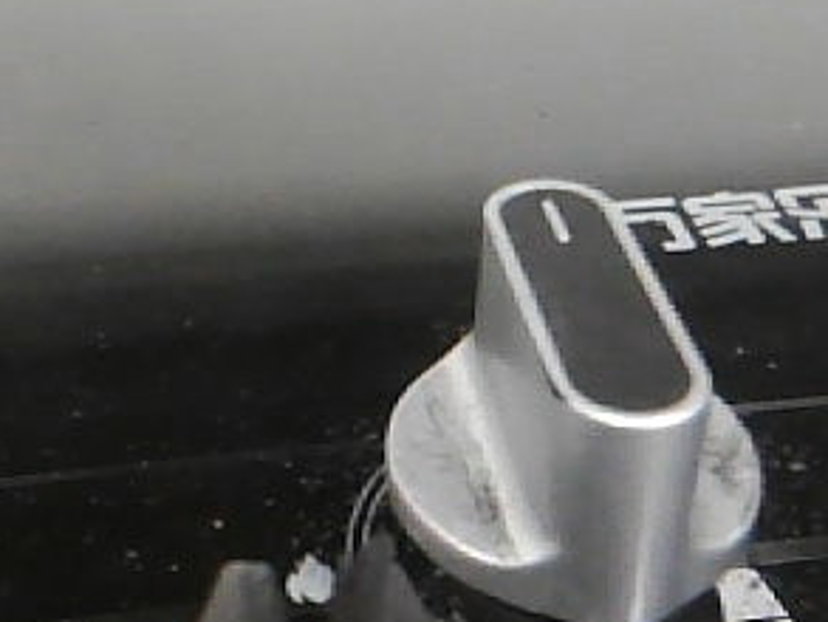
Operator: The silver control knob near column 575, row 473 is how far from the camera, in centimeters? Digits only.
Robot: 13.6
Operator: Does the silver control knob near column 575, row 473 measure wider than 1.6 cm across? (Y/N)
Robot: Y
